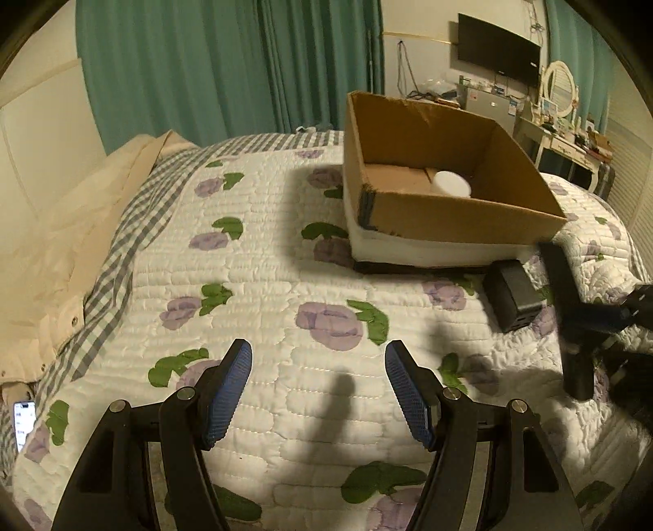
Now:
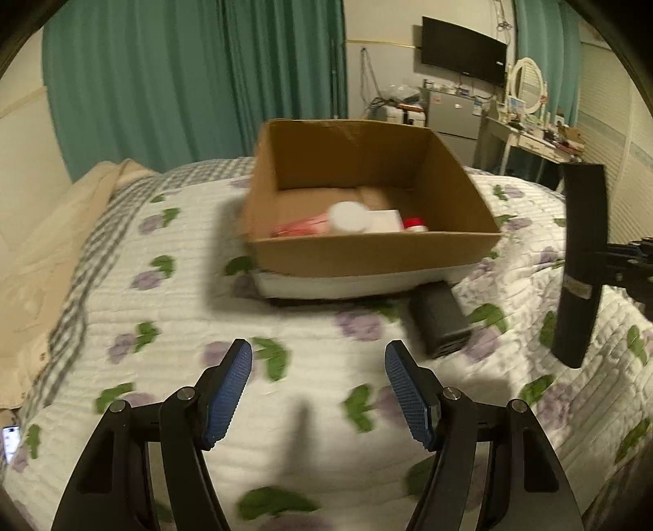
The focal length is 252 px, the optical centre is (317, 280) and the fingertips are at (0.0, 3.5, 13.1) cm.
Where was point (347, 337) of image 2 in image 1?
[435, 306]
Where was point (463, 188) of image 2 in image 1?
[528, 175]
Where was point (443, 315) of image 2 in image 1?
[517, 289]
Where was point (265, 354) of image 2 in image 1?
[362, 317]
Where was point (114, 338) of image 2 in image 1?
[169, 300]
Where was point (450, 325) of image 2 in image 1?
[524, 298]
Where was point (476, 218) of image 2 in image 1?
[541, 203]
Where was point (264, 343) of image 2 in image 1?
[360, 306]
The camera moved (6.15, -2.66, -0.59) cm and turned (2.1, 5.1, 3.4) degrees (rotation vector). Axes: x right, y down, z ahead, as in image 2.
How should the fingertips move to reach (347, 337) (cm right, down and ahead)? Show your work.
Same point in image 1: (435, 306)
Lens distortion: too large to triangulate
Depth by eye ~ 22.4 cm
Right of the camera ~ 2.8 cm
Down from the camera ~ 5.2 cm
From the fingertips = (right, down, depth) - fingertips = (2.8, 5.2, 22.4) - (0.0, 3.5, 13.1) = (2.8, 1.7, 9.3) cm
Between the fingers? no
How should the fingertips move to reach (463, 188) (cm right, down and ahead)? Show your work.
Same point in image 1: (528, 175)
Lens distortion: too large to triangulate
Depth by eye ~ 22.7 cm
Right of the camera ~ 15.8 cm
Down from the camera ~ -9.9 cm
From the fingertips = (right, down, depth) - fingertips = (15.8, -9.9, 22.7) - (0.0, 3.5, 13.1) = (15.8, -13.4, 9.6) cm
Between the fingers? no
